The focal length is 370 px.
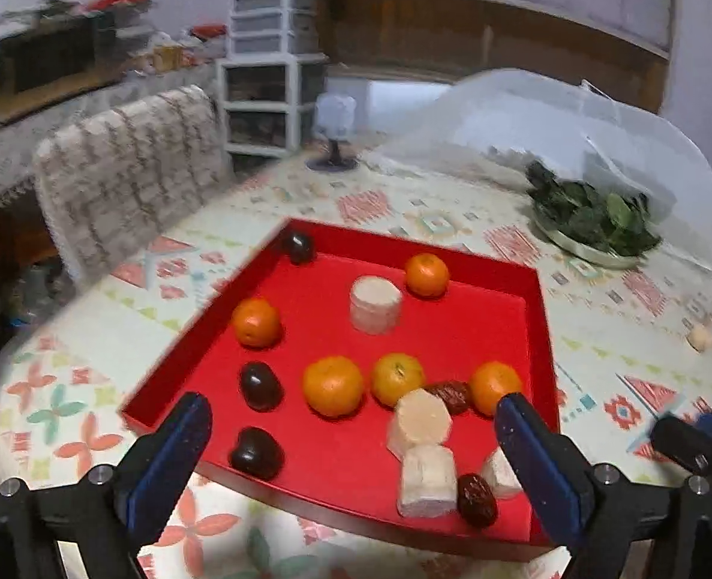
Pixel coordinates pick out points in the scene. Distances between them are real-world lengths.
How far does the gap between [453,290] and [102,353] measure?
29.6 cm

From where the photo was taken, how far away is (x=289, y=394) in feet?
0.726

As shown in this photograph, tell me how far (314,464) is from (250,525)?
5.0 centimetres

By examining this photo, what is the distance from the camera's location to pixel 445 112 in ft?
1.730

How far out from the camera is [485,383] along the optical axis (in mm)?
204

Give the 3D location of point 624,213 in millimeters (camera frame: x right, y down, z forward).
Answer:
(337, -96, 366)

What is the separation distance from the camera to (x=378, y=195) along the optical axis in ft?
1.548

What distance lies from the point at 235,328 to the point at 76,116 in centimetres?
110.3

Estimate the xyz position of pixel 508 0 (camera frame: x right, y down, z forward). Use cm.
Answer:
(57.3, -108.0, 97.6)

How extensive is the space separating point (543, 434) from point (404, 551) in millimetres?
118

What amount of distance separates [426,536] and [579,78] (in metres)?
1.672

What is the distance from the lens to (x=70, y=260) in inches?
17.19

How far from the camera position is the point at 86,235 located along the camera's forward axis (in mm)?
446

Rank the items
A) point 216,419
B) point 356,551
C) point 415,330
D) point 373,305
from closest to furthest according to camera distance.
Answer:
point 356,551, point 216,419, point 373,305, point 415,330

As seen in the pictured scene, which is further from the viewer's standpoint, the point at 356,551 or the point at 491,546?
the point at 356,551

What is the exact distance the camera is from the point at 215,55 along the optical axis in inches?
50.74

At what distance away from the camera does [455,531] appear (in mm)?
155

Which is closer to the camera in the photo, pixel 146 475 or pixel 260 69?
pixel 146 475

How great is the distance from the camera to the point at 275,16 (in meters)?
1.132

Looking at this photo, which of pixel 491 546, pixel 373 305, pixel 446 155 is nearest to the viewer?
pixel 491 546

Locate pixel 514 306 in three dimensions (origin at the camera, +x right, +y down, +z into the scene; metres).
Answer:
(0.139, 0.015, 0.302)

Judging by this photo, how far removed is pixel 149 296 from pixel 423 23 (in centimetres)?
161.2

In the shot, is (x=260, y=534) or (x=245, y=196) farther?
(x=245, y=196)
